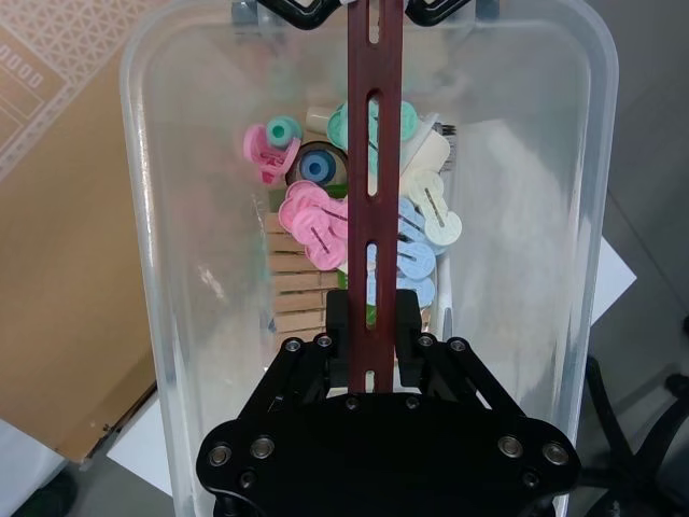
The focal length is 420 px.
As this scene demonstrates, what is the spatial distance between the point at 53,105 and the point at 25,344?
230 millimetres

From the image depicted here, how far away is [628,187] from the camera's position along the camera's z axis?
104.4 centimetres

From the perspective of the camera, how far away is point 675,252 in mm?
1108

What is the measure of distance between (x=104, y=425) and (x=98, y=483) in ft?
2.39

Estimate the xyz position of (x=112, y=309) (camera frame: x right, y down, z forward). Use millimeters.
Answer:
(-229, 50, 419)

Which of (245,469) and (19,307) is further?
(19,307)

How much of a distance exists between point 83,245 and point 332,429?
1.254ft

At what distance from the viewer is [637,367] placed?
1.19 metres

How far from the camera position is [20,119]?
0.37 m

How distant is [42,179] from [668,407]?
1595 mm

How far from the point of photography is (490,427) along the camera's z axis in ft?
0.37

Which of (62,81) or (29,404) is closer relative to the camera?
(62,81)

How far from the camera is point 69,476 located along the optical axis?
0.97 metres

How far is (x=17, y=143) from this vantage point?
1.221 ft

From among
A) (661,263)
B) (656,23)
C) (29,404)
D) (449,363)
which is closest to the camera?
(449,363)

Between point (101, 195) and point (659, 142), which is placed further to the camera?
point (659, 142)

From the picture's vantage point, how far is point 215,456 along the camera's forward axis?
10.9 centimetres

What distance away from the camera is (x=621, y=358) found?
1.18 meters

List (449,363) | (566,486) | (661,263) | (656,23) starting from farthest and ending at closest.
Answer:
1. (661,263)
2. (656,23)
3. (449,363)
4. (566,486)

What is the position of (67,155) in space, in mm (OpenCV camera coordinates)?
(-250, -95, 381)

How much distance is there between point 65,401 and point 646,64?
1273 mm

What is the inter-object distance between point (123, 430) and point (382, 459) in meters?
0.42

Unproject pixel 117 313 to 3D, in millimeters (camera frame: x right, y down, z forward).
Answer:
(-225, 55, 421)
